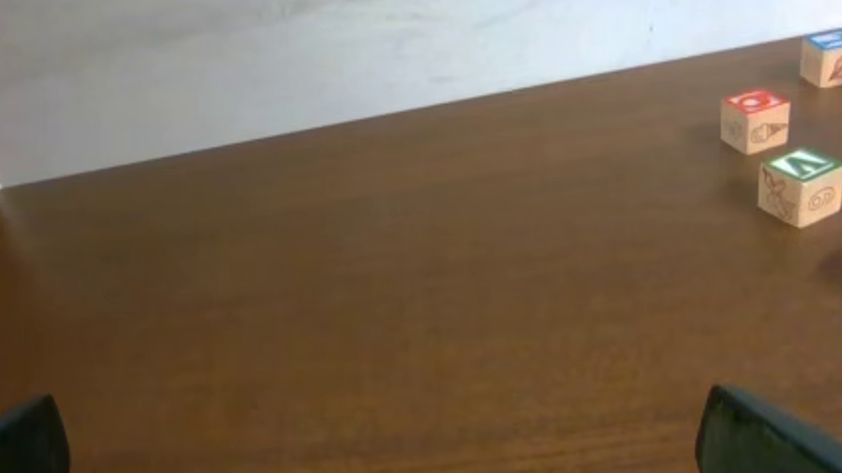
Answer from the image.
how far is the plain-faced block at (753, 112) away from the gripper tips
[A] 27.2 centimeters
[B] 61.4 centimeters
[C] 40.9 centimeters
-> C
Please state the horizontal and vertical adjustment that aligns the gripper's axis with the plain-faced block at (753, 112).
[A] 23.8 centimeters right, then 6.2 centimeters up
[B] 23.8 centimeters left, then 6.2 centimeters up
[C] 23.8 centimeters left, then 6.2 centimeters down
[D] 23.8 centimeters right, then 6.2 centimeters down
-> D
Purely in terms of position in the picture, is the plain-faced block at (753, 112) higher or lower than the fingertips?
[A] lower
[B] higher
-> B
